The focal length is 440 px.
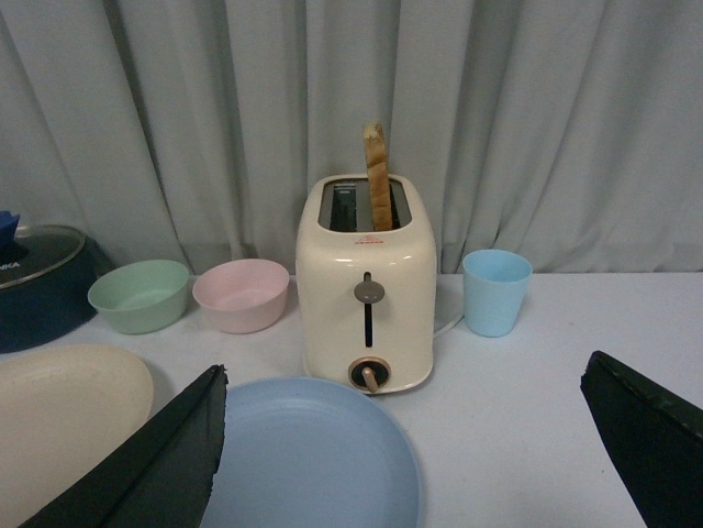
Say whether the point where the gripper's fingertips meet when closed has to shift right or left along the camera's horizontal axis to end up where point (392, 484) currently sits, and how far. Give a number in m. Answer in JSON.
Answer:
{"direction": "right", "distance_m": 0.024}

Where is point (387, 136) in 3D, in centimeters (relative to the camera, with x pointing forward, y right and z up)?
(51.4, 4.1, 15.6)

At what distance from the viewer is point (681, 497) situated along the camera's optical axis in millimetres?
73

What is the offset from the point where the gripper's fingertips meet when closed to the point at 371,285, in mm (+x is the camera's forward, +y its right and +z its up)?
(254, 8, 9)

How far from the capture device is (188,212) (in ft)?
1.888

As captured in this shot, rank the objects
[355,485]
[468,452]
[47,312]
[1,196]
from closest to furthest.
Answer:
1. [355,485]
2. [468,452]
3. [47,312]
4. [1,196]

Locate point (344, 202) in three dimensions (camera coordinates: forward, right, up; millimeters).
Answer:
(494, -9, 75)

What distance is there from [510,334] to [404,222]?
212 mm

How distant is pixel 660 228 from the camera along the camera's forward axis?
0.570 meters

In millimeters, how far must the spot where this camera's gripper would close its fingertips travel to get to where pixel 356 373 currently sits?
319

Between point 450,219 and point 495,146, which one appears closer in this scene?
point 495,146

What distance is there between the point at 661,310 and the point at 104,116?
0.718 m

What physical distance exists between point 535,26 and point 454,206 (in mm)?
215

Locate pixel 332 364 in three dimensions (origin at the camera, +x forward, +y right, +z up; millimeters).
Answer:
(414, -19, -90)

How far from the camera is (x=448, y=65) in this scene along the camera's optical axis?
1.507 ft

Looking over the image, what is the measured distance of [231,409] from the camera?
0.414m

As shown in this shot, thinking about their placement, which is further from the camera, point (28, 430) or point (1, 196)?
point (1, 196)

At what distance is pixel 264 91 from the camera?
0.478 m

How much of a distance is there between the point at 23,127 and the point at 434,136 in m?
0.487

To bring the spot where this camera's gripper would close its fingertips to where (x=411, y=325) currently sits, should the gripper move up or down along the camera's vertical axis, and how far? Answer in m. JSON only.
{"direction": "down", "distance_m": 0.027}

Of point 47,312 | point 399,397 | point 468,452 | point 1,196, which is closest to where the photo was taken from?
point 468,452

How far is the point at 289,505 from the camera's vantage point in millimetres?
340

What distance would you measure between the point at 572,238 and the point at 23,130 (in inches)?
27.73

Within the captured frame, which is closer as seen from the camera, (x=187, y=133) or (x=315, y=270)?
(x=315, y=270)

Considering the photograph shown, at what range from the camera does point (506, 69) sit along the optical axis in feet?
1.548

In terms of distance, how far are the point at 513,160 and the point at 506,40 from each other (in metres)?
0.132

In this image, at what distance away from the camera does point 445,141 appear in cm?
50.5
